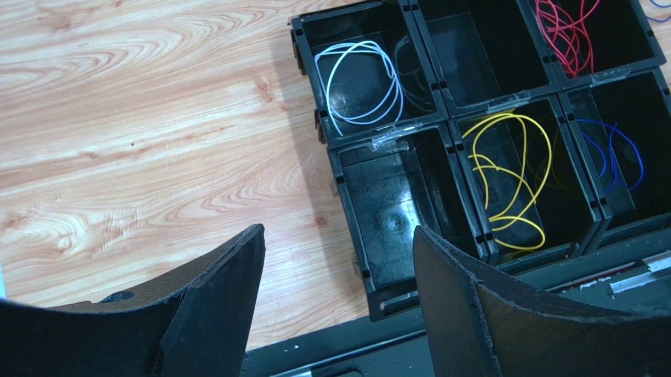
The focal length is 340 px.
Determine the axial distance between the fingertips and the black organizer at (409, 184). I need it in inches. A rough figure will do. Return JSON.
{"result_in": 7}
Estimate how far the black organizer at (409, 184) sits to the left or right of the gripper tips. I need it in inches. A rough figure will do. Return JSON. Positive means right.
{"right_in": 3}
